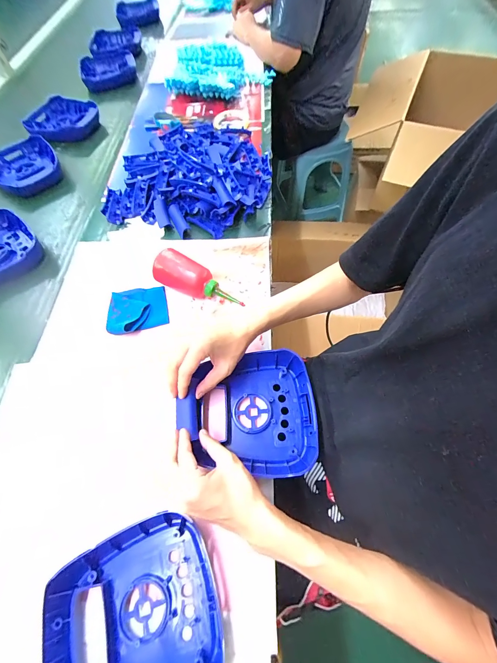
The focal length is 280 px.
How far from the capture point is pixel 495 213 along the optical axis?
19.1 centimetres

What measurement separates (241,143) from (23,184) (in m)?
0.52

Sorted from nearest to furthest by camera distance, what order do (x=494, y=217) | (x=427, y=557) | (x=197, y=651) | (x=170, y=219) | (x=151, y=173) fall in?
1. (x=494, y=217)
2. (x=427, y=557)
3. (x=197, y=651)
4. (x=170, y=219)
5. (x=151, y=173)

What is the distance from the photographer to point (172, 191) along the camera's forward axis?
0.59 m

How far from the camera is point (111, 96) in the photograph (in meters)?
0.94

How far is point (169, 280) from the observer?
1.623 feet

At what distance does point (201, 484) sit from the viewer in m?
0.29

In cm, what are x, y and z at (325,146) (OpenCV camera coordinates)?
(34.5, -83.5, 127.7)

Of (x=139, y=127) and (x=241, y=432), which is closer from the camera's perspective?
(x=241, y=432)

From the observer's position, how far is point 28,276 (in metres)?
0.57

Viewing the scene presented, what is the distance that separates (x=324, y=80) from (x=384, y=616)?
1394 mm

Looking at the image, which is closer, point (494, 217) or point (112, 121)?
point (494, 217)

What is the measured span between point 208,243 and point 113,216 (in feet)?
0.74

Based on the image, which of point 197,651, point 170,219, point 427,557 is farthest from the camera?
point 170,219

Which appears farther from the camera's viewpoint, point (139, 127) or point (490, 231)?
point (139, 127)

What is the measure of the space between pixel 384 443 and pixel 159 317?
389mm

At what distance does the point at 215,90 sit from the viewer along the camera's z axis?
796 mm

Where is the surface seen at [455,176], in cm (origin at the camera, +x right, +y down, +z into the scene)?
(16.5, -12.3, 22.5)

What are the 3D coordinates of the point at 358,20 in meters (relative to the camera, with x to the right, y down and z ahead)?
(0.391, -1.102, 1.004)

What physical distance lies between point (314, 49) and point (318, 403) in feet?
3.87

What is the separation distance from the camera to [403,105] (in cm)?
98.5

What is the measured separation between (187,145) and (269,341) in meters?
0.54

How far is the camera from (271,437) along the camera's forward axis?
0.40 meters
